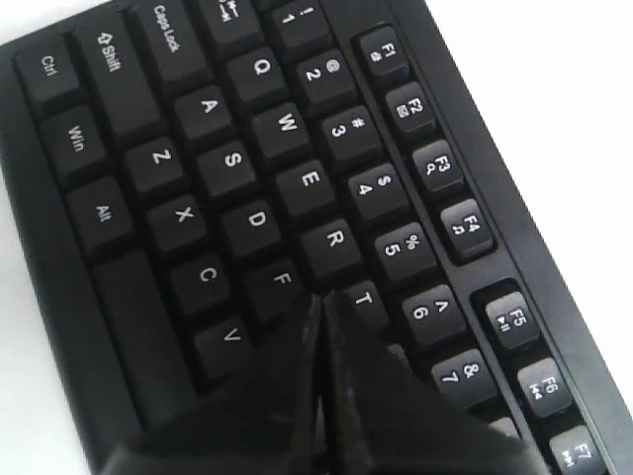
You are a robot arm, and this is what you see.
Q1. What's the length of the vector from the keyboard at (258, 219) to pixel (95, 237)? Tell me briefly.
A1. The straight-line distance between the keyboard at (258, 219) and pixel (95, 237) is 0.05 m.

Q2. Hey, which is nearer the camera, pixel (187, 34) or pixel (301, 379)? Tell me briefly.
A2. Of pixel (187, 34) and pixel (301, 379), the camera is closer to pixel (301, 379).

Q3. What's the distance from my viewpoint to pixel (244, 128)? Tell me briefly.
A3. The estimated depth of pixel (244, 128) from the camera is 0.15 m.

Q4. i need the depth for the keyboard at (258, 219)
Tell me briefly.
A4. The distance between the lens and the keyboard at (258, 219) is 0.14 m.

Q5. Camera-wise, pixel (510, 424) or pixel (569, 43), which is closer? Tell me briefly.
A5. Between pixel (510, 424) and pixel (569, 43), the lens is nearest to pixel (510, 424).

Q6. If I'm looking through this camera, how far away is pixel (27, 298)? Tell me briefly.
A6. The z-distance from the camera to pixel (27, 298) is 0.16 m.

